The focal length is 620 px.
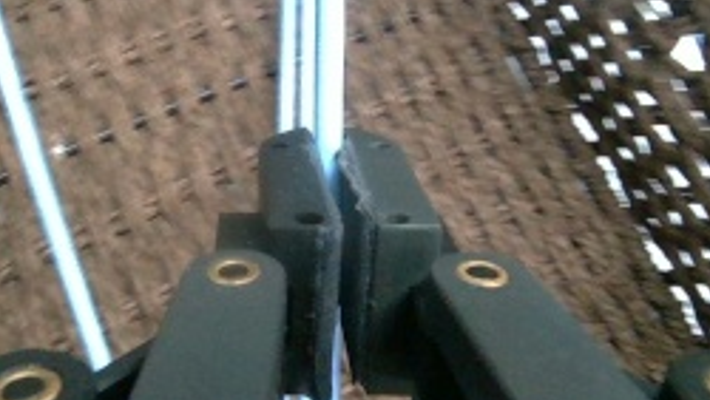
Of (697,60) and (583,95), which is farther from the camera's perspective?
(583,95)

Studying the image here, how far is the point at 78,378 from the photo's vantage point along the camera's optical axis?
0.197 ft

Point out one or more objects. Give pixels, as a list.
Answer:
- hanger (316, 52)

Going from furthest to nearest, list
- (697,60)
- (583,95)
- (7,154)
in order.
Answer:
(583,95) → (697,60) → (7,154)

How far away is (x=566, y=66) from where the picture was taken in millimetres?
234

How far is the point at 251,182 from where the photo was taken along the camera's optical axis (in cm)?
19.7

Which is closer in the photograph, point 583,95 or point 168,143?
point 168,143

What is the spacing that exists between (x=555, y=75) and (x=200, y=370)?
21.0 cm

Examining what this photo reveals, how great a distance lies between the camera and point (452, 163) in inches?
8.75

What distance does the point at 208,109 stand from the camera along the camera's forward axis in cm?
19.9

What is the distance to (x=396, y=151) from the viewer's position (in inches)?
4.39

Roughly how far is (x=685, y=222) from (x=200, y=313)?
193 mm

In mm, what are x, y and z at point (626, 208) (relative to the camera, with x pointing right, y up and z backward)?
(97, -4, -236)

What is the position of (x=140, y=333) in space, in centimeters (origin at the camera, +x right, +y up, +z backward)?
(-6.2, -3.9, -17.2)

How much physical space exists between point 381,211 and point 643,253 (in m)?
0.177

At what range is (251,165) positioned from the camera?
0.198 metres

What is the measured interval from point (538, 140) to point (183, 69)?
130 millimetres

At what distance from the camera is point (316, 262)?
0.087 m
